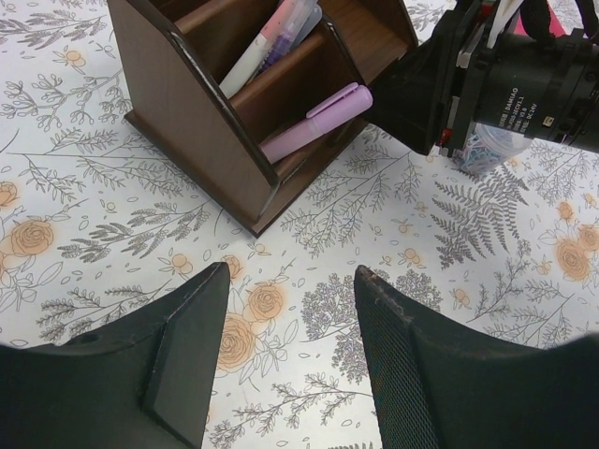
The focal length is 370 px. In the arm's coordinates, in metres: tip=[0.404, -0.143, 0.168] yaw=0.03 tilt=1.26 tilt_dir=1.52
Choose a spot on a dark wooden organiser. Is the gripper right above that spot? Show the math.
Dark wooden organiser: at (180, 46)
Where the gripper would land: (240, 317)
Error right in the image: about -0.057 m
Error up in the image: about 0.114 m
Image right, in the arm's axes = (cos(yaw), sin(yaw)) = (cos(0.03), sin(0.03)) = (1.000, 0.030)
Image up, in the arm's axes = (-sin(yaw), cos(yaw)) = (-0.030, 1.000)
Move = error right * image right + error up * image up = -0.057 * (1.000, 0.030) + 0.114 * (-0.030, 1.000) = (-0.060, 0.112) m
New position = tip + move = (0.404, -0.143) + (-0.060, 0.112) = (0.344, -0.031) m
Distance to move = sqrt((-0.060)^2 + 0.112^2) = 0.127 m
Lined up (within 0.02 m)? 0.127 >= 0.02, so no
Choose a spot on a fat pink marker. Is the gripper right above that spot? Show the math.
Fat pink marker: at (352, 100)
Where the gripper would land: (240, 317)
Error right in the image: about 0.052 m
Error up in the image: about 0.131 m
Image right, in the arm's axes = (cos(yaw), sin(yaw)) = (cos(0.03), sin(0.03)) = (1.000, 0.030)
Image up, in the arm's axes = (-sin(yaw), cos(yaw)) = (-0.030, 1.000)
Move = error right * image right + error up * image up = 0.052 * (1.000, 0.030) + 0.131 * (-0.030, 1.000) = (0.048, 0.133) m
New position = tip + move = (0.404, -0.143) + (0.048, 0.133) = (0.452, -0.010) m
Distance to move = sqrt(0.048^2 + 0.133^2) = 0.141 m
Lined up (within 0.02 m)? 0.141 >= 0.02, so no
